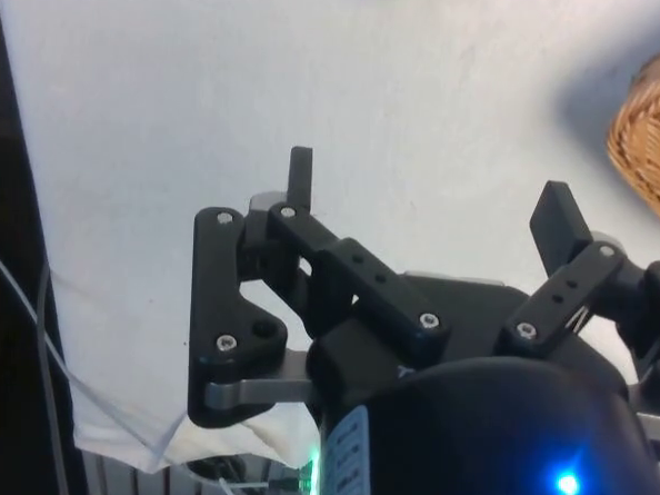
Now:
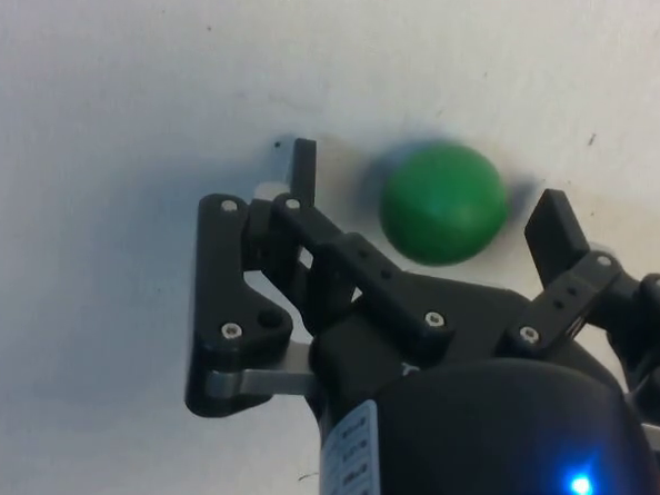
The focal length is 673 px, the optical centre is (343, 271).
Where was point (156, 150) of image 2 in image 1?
out of view
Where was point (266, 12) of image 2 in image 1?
out of view
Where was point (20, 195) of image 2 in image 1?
out of view
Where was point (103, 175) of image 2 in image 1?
out of view
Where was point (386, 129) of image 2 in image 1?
out of view
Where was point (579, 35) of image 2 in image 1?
out of view
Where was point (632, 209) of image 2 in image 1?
out of view
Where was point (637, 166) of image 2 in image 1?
out of view
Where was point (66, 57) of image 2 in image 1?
out of view
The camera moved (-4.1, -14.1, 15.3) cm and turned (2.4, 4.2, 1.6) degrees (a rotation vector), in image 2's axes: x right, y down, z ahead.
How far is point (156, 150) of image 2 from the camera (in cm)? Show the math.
In image 1: out of view, so can't triangulate
Depth by eye: about 24.4 cm
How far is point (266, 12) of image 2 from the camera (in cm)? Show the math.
In image 1: out of view, so can't triangulate
Depth by eye: about 21.2 cm
